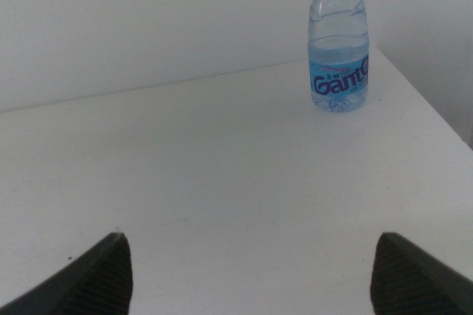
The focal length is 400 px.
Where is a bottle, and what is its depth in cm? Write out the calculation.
Position in the image: (339, 40)
Endpoints: (308, 54), (368, 54)
Span in pixels = 368 − 308 = 60 px
True span ≈ 6.4 cm
Depth = focal length × true span / span in pixels = 400 × 6.4 / 60 = 42.7 cm
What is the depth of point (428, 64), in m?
0.622
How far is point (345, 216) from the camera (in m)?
0.327
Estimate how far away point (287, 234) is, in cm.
32.2
